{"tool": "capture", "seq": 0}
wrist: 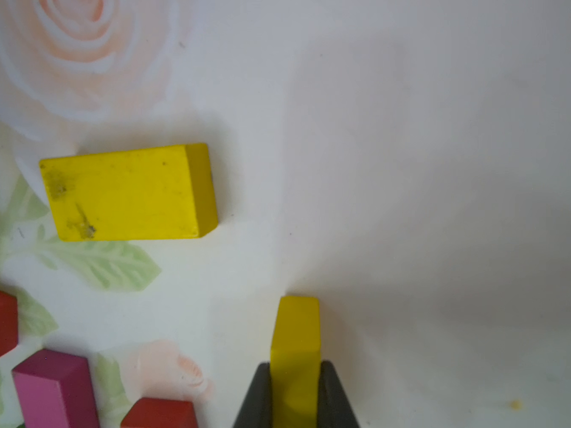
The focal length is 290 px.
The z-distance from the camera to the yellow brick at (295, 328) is 9.3 cm.
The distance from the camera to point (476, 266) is 9.8 cm.
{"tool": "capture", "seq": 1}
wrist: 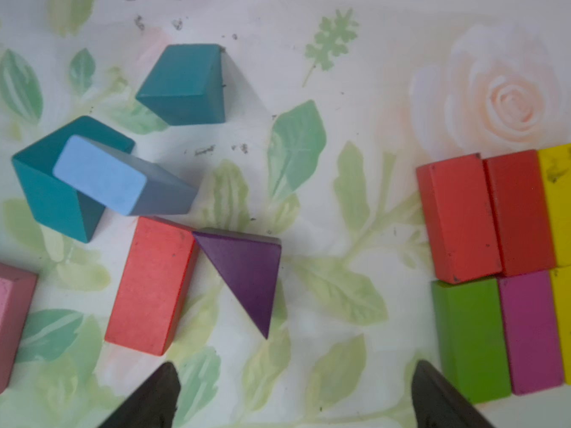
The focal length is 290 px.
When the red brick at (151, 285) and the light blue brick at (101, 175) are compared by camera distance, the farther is the red brick.
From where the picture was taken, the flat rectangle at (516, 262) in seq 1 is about 14.7 cm away.
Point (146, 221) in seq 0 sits 10.6 cm from the camera.
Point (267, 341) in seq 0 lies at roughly 12.5 cm from the camera.
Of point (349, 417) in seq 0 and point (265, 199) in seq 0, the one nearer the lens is point (349, 417) in seq 0.
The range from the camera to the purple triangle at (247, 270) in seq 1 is 13.1 cm.
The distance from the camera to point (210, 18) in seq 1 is 15.6 cm.
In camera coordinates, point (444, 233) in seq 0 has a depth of 9.8 cm.
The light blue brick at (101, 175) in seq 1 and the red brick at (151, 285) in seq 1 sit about 6.5 cm from each other.
